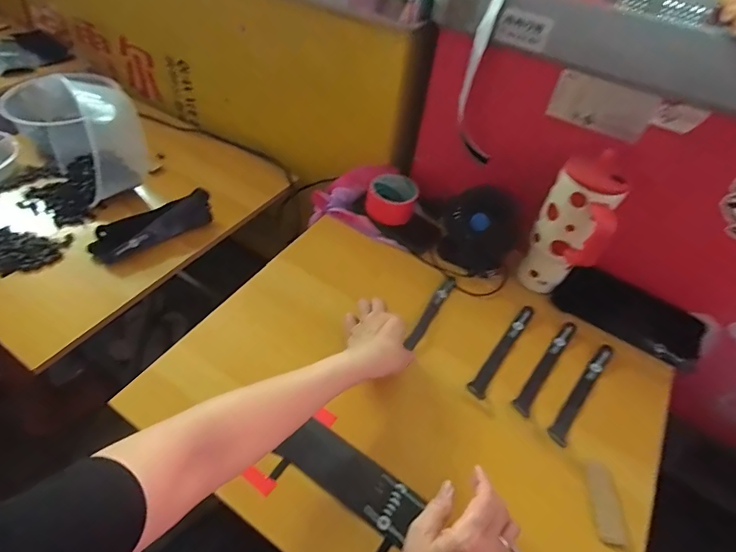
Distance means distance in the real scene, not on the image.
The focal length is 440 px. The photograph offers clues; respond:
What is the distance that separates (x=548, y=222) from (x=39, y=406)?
1.234 meters

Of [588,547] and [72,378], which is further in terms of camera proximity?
[72,378]

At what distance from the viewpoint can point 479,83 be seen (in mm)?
652

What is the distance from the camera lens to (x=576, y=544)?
1.551ft

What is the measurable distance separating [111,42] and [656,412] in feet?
5.375

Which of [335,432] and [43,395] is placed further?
[43,395]

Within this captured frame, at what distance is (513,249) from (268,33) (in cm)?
94.4

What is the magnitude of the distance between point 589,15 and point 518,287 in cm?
38.6

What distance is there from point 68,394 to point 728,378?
1413 millimetres

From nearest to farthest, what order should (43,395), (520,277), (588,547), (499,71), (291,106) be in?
(588,547) < (499,71) < (520,277) < (43,395) < (291,106)

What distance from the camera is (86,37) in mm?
1265

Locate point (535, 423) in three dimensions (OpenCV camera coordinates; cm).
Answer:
(21.2, 18.7, 56.5)

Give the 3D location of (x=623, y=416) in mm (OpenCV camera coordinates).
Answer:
(336, 185, 593)

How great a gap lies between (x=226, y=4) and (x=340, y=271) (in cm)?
93.1

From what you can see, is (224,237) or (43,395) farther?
(43,395)

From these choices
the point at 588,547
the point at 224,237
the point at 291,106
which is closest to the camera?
the point at 588,547

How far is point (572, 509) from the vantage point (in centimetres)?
49.6

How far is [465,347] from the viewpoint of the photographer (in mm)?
638

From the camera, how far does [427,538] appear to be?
41.2 centimetres

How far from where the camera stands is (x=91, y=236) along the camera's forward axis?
2.527 feet

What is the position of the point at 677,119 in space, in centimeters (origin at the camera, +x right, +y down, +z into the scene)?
(38.2, -19.4, 56.1)

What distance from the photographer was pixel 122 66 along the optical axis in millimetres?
1164

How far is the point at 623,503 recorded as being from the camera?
0.522 m
